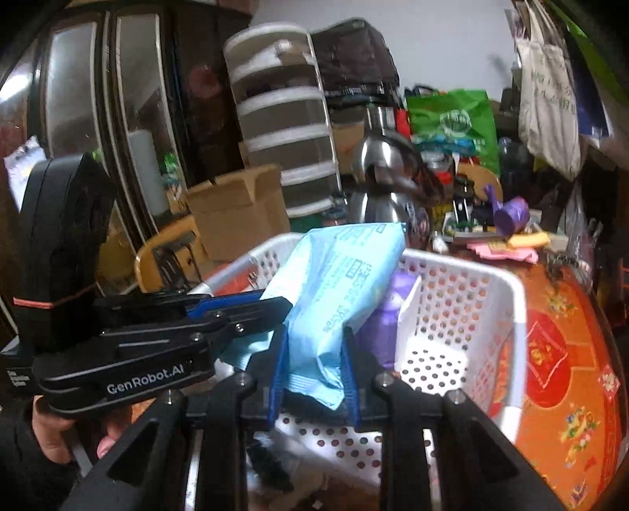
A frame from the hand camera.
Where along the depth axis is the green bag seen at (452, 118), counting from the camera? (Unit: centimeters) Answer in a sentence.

I'd estimate 69.1 centimeters.

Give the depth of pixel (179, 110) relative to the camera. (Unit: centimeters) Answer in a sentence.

I'd say 74.4 centimeters.

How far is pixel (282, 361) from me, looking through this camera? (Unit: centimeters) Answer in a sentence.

Its depth is about 9.5 centimeters.

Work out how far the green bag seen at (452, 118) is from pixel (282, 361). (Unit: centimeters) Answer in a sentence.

The distance is about 104.2 centimeters.

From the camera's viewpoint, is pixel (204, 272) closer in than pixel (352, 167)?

No.

